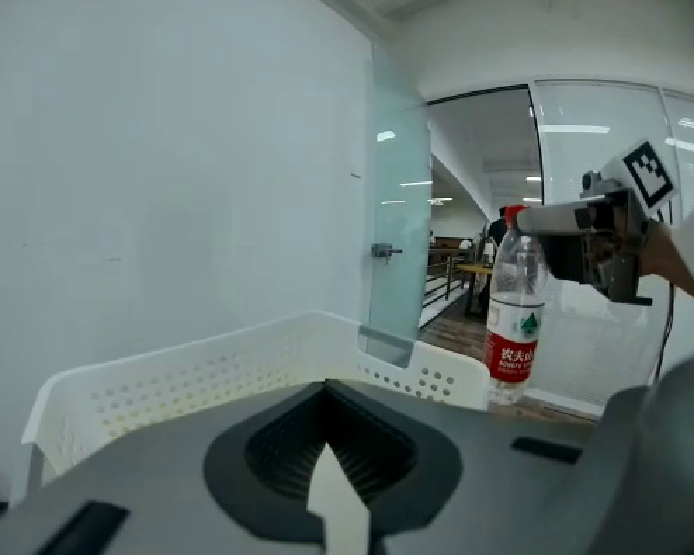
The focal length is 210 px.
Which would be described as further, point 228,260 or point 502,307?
point 228,260

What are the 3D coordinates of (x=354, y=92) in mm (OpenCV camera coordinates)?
(68, -1042, 970)

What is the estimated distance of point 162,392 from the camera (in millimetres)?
162

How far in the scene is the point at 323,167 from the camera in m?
0.913

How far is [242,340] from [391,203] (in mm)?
1247

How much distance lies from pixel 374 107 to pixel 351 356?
1351 mm

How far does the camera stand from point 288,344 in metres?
0.309

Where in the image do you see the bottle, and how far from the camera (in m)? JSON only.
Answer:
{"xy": [516, 325], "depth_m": 0.185}

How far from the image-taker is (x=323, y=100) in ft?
2.744

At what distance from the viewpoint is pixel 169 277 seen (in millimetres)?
522

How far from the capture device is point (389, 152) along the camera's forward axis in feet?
3.947

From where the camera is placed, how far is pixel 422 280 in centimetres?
182.7

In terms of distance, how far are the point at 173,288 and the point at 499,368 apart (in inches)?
30.88

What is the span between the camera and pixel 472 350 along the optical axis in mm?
2317

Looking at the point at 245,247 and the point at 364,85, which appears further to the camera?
the point at 364,85

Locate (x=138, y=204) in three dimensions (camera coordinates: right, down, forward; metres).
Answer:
(-0.586, -0.211, 0.419)

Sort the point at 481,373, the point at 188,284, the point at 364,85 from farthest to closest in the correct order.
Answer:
1. the point at 364,85
2. the point at 188,284
3. the point at 481,373

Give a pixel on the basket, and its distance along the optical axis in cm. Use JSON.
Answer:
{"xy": [225, 361], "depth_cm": 22.7}

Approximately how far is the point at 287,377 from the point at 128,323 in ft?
1.850
